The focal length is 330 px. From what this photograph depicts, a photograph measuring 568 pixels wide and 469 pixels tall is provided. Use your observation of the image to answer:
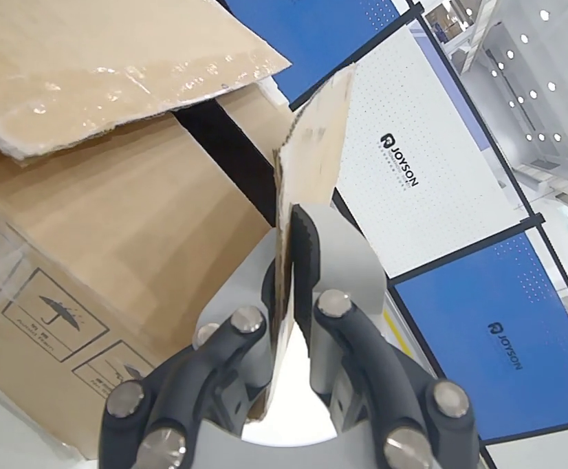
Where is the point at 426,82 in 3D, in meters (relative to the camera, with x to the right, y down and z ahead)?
(0.903, -0.959, 2.040)

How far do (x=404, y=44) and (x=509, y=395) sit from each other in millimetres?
2507

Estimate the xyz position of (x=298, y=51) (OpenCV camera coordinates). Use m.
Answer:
(0.085, -1.291, 2.319)

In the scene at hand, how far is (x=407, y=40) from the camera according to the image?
6.616ft

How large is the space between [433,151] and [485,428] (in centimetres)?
205.3

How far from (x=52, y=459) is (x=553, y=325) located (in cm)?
267.6

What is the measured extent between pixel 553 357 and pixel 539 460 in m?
0.832

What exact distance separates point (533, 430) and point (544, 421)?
112mm

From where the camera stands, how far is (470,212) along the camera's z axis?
6.991 ft

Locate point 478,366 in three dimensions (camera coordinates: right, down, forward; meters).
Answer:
(1.370, 0.961, 2.345)

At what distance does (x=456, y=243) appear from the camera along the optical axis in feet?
7.279

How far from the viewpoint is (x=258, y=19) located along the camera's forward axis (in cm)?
236.8

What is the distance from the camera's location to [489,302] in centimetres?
221.0

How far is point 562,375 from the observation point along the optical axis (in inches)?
82.89

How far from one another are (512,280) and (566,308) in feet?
1.203

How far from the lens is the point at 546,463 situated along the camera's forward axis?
7.484 ft

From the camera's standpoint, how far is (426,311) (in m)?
2.423

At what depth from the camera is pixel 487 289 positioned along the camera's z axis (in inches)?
86.40
